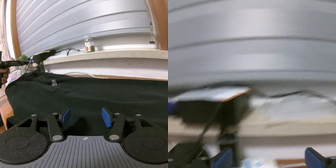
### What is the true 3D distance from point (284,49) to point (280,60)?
About 1 inch apart.

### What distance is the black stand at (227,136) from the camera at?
11 inches or so.

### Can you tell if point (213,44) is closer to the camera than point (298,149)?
No.

